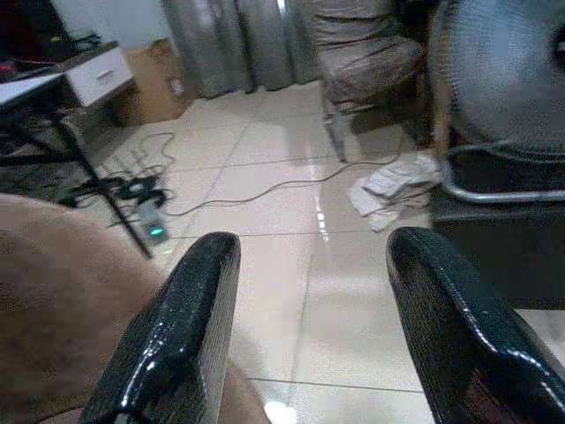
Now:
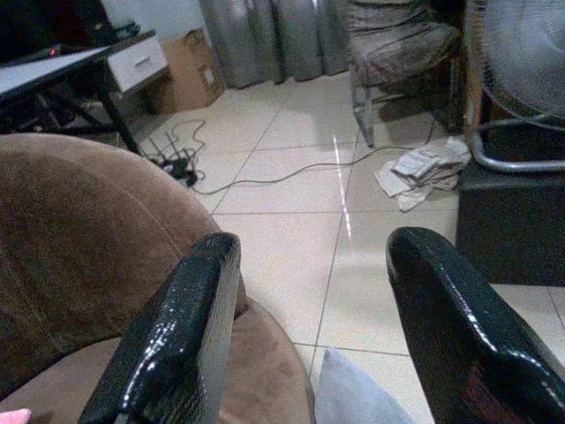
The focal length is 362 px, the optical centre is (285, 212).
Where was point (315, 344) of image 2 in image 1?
[290, 381]
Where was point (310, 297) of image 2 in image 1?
[284, 327]
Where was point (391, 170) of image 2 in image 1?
[363, 187]
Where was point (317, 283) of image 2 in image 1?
[291, 312]
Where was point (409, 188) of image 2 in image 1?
[381, 207]
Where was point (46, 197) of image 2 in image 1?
out of view
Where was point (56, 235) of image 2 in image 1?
out of view
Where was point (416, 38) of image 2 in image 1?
[383, 54]
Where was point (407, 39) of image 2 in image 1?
[374, 55]
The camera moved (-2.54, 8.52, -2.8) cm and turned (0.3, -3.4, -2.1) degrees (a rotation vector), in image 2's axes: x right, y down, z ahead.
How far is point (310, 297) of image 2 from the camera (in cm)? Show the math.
Match in image 1: (284, 327)
Lens distortion: small
With the camera's turn undone = (284, 327) rotated by (-0.3, 3.4, 2.1) degrees = (301, 330)
Shift in y = 330 - 297 = 33 px
Pixels from centre = 330 - 212 = 118 px
Depth = (focal length · move down - pixels from centre · move ahead) / shift = (362 · 8.52 - 118 · (-2.8)) / 33 = (3084.24 - (-330.4)) / 33 = 3414.64 / 33 = 103.5 cm
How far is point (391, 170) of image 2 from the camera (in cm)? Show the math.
Match in image 1: (363, 187)
Lens distortion: small
With the camera's turn undone = (363, 187) rotated by (-0.3, 3.4, 2.1) degrees = (387, 192)
Shift in y = 192 - 170 = 22 px
Pixels from centre = 192 - 212 = -20 px
Depth = (focal length · move down - pixels from centre · move ahead) / shift = (362 · 8.52 - (-20) · (-2.8)) / 22 = (3084.24 - 56) / 22 = 3028.24 / 22 = 137.6 cm
